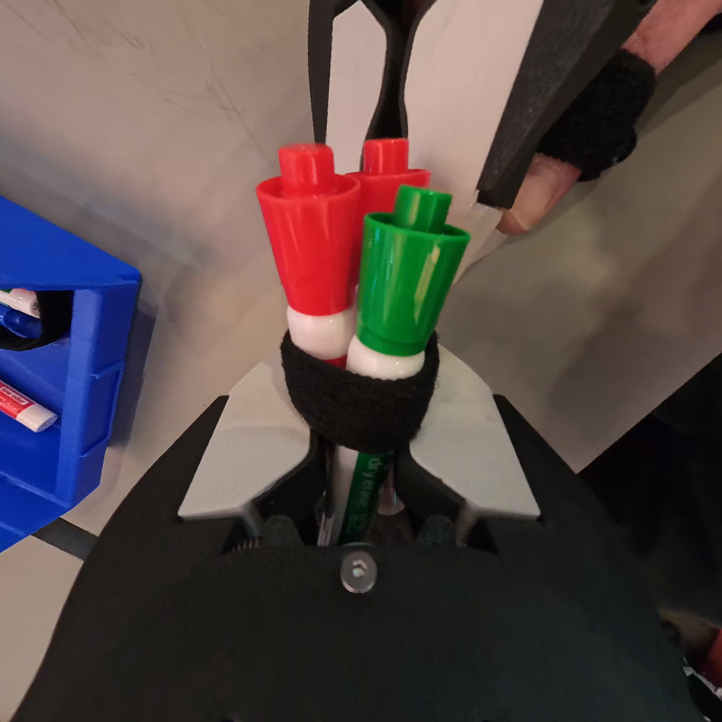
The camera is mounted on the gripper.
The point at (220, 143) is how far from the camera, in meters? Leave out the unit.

0.172

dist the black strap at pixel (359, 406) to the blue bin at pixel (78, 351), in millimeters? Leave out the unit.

202

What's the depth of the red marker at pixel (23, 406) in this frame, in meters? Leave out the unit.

0.253

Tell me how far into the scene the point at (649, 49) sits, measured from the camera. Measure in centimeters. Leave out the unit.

7.0

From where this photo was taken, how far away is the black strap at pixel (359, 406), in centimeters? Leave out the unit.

6.4

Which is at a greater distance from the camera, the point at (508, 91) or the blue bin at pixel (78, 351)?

blue bin at pixel (78, 351)

